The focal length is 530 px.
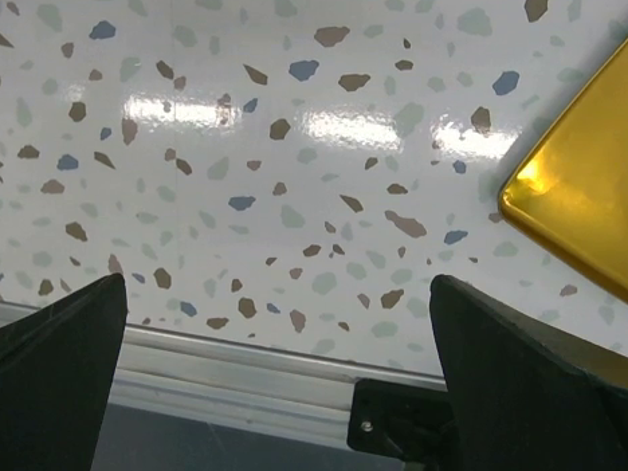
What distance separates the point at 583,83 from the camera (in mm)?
310

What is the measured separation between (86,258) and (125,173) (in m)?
0.087

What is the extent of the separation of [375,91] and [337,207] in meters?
0.082

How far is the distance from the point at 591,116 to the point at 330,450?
1.078 ft

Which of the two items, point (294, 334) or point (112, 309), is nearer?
point (112, 309)

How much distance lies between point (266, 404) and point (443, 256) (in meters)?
0.199

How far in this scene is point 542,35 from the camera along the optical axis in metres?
0.302

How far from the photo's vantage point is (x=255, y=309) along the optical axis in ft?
1.352

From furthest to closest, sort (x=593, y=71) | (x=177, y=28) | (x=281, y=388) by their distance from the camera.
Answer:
1. (x=281, y=388)
2. (x=177, y=28)
3. (x=593, y=71)

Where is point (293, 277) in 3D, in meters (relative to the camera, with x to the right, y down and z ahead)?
(-0.016, 0.031, 0.395)

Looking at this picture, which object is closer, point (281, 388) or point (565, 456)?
point (565, 456)

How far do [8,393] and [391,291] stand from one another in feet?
1.061

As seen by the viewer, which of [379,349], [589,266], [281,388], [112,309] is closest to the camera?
[112,309]

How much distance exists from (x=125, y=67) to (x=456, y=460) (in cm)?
35.5

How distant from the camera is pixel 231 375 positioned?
1.449 feet

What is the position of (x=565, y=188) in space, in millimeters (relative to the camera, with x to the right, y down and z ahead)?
(156, -29, 336)

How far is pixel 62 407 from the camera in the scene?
104 millimetres

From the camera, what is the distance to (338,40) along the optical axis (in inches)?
12.51

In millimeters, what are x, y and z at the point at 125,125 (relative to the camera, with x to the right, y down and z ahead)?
(-132, -77, 360)

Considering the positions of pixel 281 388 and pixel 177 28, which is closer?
pixel 177 28

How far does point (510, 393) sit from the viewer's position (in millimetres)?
101

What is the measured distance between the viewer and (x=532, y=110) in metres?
0.321

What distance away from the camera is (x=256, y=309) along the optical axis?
412mm
